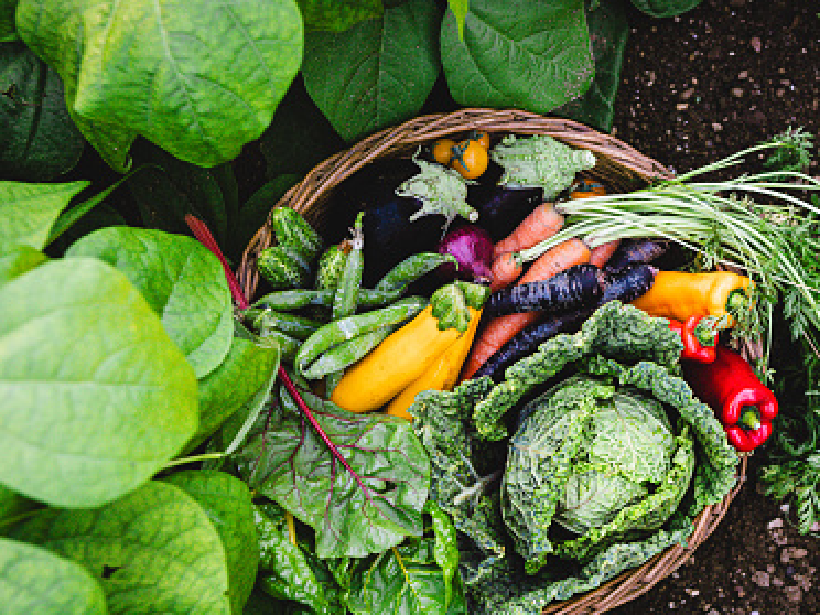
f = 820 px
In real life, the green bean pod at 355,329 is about 11.5 centimeters long.
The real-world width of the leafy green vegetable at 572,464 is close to 23.3 centimeters.
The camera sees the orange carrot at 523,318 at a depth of 75.7 centimeters.
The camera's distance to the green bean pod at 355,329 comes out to 67.4 centimeters.
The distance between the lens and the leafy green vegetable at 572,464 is 67.3 centimeters.
